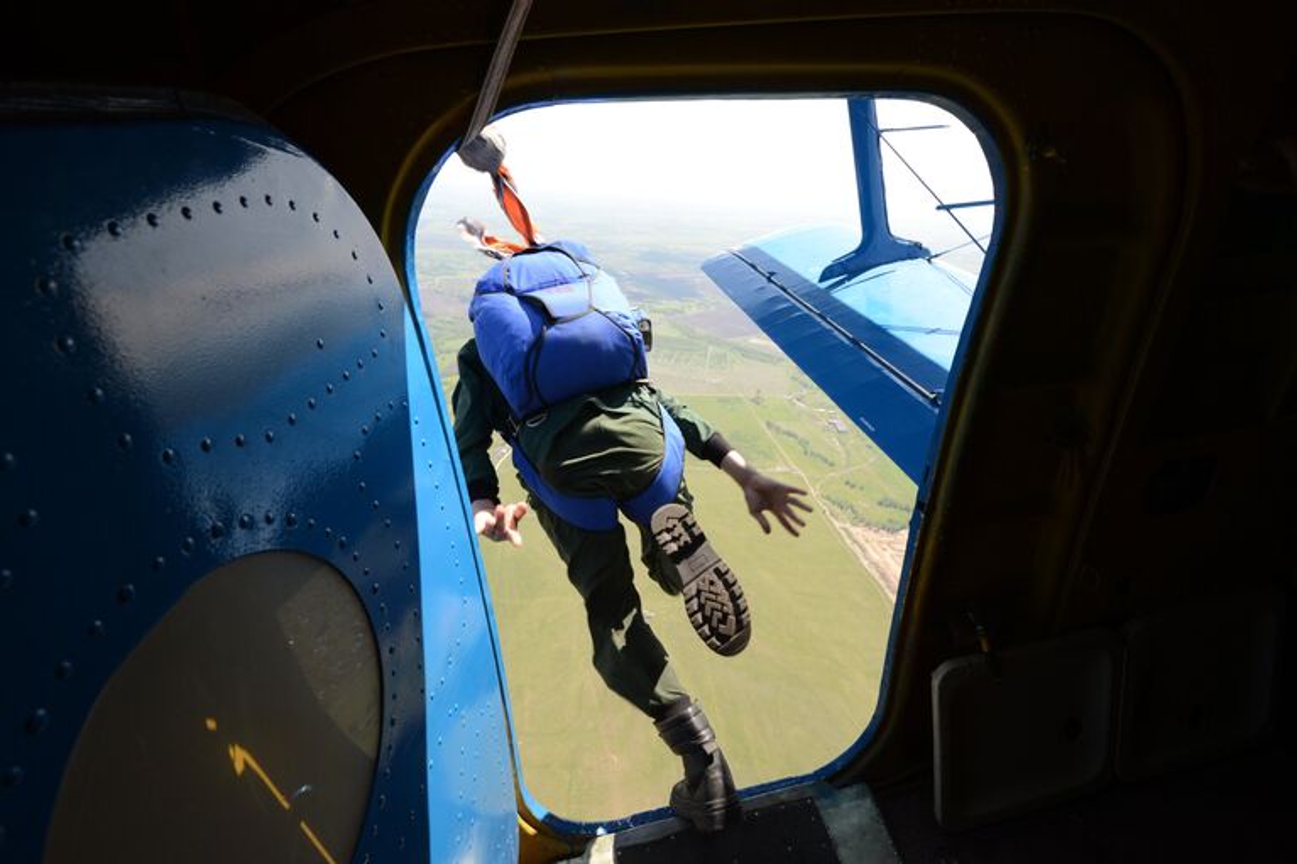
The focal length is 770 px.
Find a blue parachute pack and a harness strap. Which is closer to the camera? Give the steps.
Blue parachute pack: pixel (567, 359), depth ≈ 149.6 cm
Harness strap: pixel (604, 504), depth ≈ 168.9 cm
Compare the depths: 149.6 < 168.9
Closer to the camera: blue parachute pack
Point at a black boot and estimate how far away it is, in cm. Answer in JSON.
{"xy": [699, 768], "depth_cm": 179.7}
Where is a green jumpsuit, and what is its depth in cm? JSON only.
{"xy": [594, 469], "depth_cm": 153.5}
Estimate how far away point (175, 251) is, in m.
0.707
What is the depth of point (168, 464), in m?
0.698
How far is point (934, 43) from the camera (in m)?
1.248
